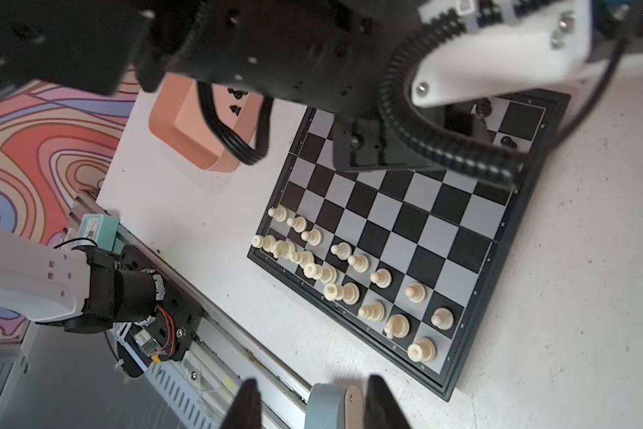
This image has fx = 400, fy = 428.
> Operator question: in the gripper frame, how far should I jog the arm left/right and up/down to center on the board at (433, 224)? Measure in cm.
11.5 to the right / 11.3 down
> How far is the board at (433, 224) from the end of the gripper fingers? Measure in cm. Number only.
28.5
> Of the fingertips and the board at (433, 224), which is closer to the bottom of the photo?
the fingertips
